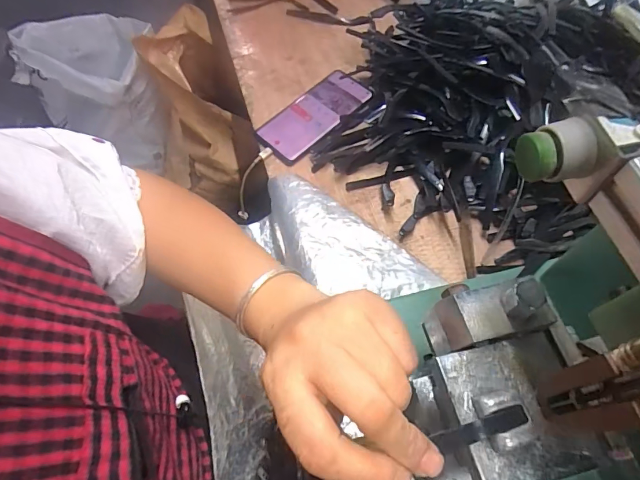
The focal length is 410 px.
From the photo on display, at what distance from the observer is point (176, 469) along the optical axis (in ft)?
1.041

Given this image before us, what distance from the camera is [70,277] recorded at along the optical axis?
26.8 cm

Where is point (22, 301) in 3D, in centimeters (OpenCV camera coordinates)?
(-16.5, 3.4, 22.9)

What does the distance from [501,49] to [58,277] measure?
55.6 centimetres

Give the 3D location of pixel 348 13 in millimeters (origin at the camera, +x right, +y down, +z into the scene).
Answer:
(48, -383, 697)

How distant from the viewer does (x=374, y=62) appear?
565 millimetres

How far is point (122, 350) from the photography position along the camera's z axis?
29.1cm

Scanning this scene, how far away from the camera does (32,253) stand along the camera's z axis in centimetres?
24.2

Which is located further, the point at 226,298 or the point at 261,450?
the point at 261,450

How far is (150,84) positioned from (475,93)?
0.781 m

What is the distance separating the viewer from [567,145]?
0.529 ft

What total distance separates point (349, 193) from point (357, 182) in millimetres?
21

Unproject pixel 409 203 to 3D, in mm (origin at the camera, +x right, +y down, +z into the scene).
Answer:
(115, -47, 530)

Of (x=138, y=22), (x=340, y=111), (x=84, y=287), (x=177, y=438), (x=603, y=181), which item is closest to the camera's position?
(x=603, y=181)

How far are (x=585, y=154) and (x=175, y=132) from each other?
1.055 meters

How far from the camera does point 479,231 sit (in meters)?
0.509

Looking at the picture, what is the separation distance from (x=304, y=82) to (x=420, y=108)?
7.64 inches

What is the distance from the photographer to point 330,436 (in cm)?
17.4

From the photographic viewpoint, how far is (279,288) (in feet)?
0.955

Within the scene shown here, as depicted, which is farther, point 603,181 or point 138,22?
point 138,22

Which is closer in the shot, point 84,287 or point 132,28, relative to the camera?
point 84,287

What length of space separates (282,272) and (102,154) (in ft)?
0.560

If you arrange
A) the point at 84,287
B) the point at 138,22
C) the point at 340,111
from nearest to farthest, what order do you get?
the point at 84,287, the point at 340,111, the point at 138,22
